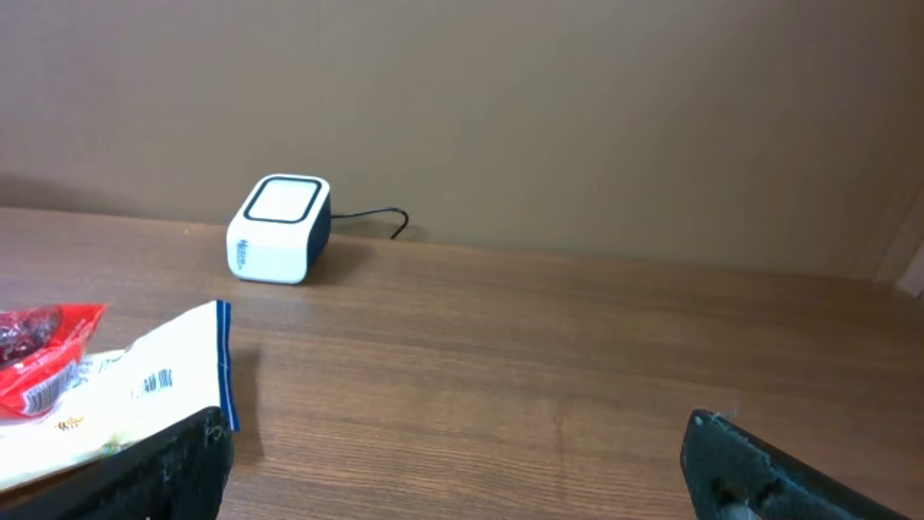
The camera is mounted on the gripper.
1. For a time-of-flight sensor at the lens, would the white barcode scanner or the printed barcode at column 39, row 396 return its echo later? Answer the white barcode scanner or the printed barcode.
The white barcode scanner
2. Suppose a robot must pull the printed barcode, not push it, so it ends up further off-centre in the image. Which side of the printed barcode should the gripper hold, left or right?
Left
3. If the photo were rotated 90 degrees counterclockwise, would the white barcode scanner appear above or below the printed barcode?
Above
4. Suppose the planner flips the frame vertically. Which side, right or left, holds the white barcode scanner?
Left
5. If you set aside whichever of the printed barcode and the white barcode scanner is farther from the camera, is the white barcode scanner what remains?
No
